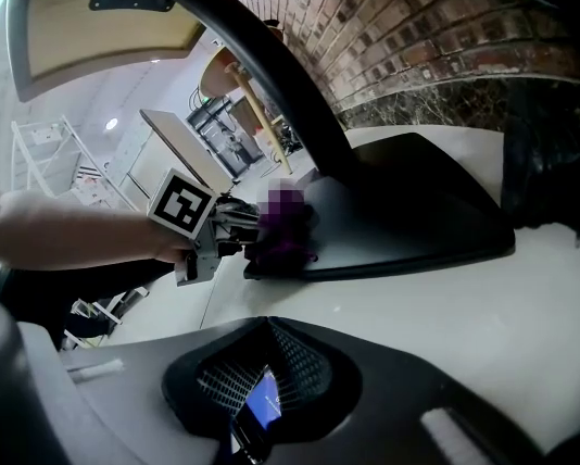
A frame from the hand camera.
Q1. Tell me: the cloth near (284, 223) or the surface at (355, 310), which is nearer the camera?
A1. the surface at (355, 310)

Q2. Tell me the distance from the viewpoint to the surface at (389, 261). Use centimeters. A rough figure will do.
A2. 17 centimeters

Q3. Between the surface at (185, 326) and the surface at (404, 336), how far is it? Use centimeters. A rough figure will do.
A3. 46 centimeters

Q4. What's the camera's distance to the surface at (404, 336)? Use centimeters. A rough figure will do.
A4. 12 centimeters

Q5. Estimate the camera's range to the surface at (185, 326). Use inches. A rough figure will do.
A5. 13 inches

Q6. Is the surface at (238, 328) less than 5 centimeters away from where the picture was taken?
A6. no

